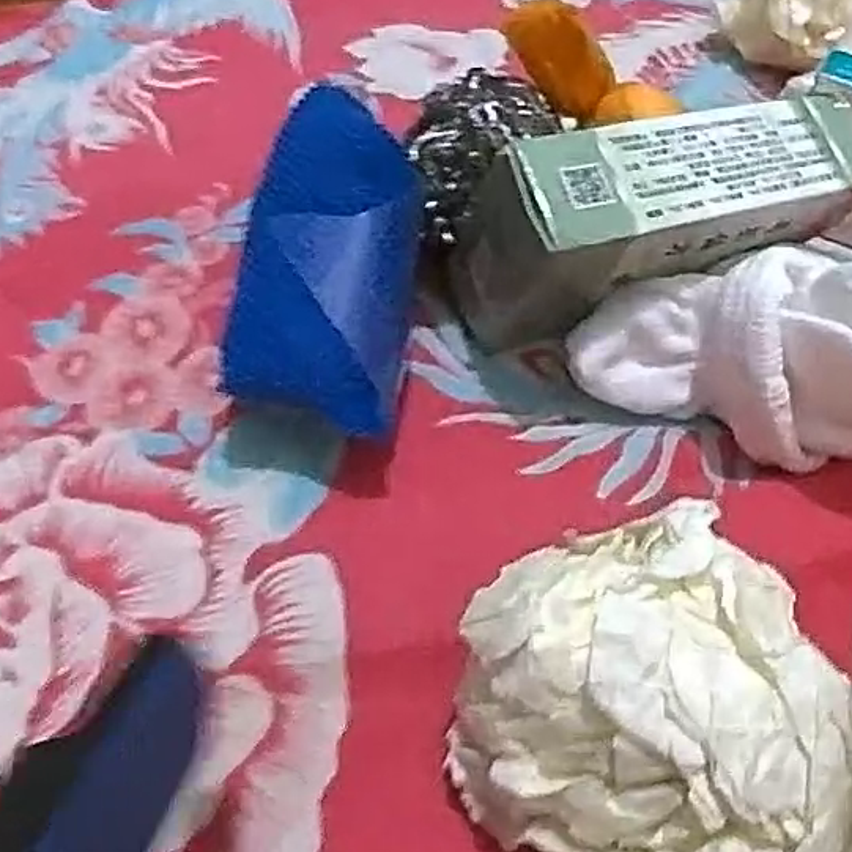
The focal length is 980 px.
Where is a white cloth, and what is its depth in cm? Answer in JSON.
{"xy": [821, 355], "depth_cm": 17.9}
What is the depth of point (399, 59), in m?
0.332
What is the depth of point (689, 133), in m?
0.195
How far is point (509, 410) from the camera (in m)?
0.213
